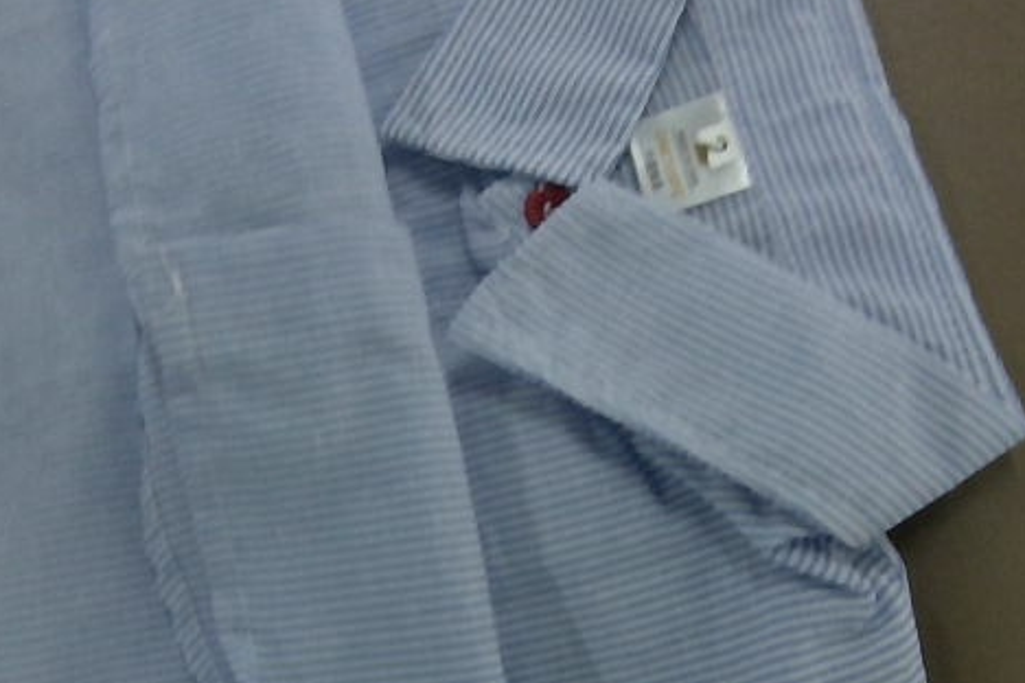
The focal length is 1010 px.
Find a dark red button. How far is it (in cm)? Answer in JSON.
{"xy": [544, 195], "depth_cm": 23.6}
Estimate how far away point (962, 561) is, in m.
0.22
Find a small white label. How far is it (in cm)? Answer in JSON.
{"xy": [684, 149], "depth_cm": 23.3}
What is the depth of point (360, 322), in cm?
22.7
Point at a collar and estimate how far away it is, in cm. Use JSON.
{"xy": [535, 86], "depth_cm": 24.0}
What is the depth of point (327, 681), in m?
0.22
